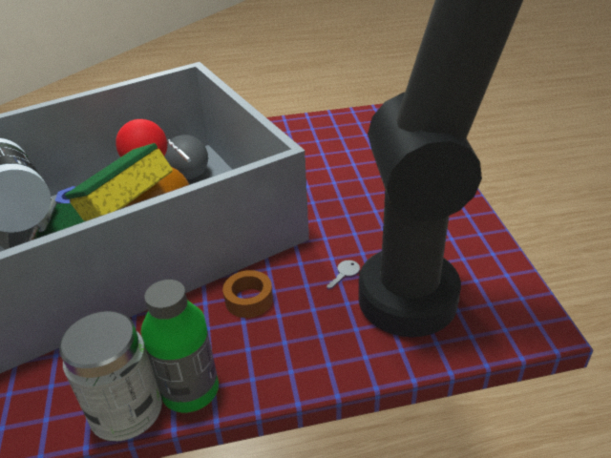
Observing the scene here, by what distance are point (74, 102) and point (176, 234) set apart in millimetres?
253

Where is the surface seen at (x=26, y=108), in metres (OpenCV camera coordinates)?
(-0.318, -0.138, 0.712)

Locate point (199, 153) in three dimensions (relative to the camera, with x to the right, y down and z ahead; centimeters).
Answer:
(-13.2, -9.5, 76.5)

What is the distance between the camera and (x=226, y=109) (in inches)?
29.35

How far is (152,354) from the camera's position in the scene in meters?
0.486

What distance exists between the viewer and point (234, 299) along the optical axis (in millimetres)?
604

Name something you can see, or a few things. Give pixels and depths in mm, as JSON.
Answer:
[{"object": "jar", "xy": [111, 375], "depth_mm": 460}, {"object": "key", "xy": [345, 272], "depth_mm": 648}, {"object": "bottle", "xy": [5, 185], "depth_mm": 575}]

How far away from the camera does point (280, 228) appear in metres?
0.663

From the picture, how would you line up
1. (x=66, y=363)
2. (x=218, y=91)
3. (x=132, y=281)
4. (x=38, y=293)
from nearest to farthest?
1. (x=66, y=363)
2. (x=38, y=293)
3. (x=132, y=281)
4. (x=218, y=91)

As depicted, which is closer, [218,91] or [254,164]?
[254,164]

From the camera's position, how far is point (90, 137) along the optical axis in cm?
76.4

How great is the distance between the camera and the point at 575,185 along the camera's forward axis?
2299 millimetres

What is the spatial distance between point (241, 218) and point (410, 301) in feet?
0.626

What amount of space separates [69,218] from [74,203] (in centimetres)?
9.9

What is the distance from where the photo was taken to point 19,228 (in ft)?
1.963

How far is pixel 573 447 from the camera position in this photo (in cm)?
146.5

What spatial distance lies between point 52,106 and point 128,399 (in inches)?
15.60

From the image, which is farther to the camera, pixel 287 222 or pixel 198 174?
pixel 198 174
